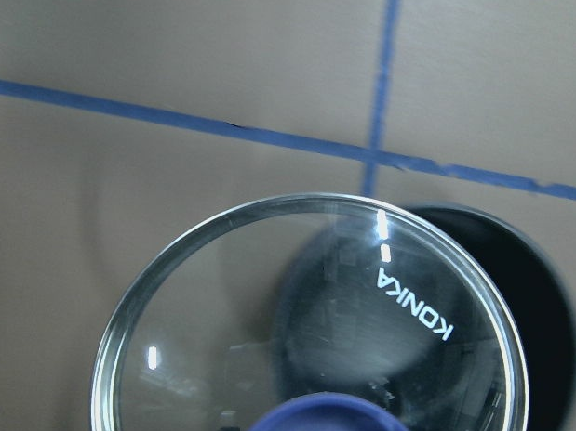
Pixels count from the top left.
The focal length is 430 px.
Input: Find the depth of pixel (39, 7). Use a full sentence.
Output: The distance from the camera to pixel (39, 7) comes out to 29.4 centimeters.
Input: Tell me the distance between the camera and pixel (67, 266). Use a full sentence.
Output: The camera is separated from pixel (67, 266) by 30.1 centimeters.
Input: Need depth of pixel (445, 48) from the camera. Use a full sentence.
Output: The camera depth at pixel (445, 48) is 31.7 centimeters.
Input: Say the depth of pixel (20, 385). Use a full sentence.
Output: The camera sees pixel (20, 385) at a depth of 30.1 centimeters.
Input: Distance from pixel (463, 97) to pixel (457, 50)? Use a full sentence.
Output: The actual distance between pixel (457, 50) and pixel (463, 97) is close to 3.5 centimeters.
